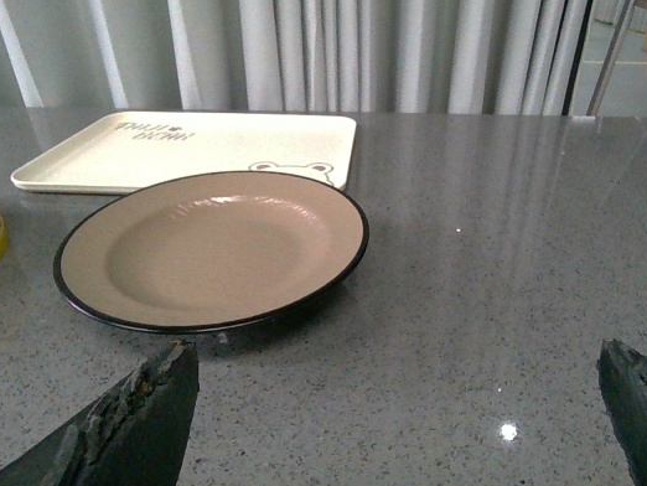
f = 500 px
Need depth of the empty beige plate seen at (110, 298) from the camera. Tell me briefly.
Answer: Approximately 321 mm.
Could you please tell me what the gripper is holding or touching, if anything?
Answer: The gripper doesn't appear to be holding anything.
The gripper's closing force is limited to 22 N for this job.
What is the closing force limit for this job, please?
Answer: 22 N
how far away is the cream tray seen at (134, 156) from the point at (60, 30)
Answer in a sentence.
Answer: My estimate is 346 mm.
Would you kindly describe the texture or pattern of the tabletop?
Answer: The tabletop is grey with a fine speckled pattern and a glossy finish.
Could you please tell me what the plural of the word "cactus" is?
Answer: Cacti or cactuses
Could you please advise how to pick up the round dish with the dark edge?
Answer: Grip the rim gently and keep it level.
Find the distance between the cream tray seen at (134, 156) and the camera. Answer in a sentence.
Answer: Its depth is about 643 mm.
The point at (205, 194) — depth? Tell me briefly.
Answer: Around 453 mm.
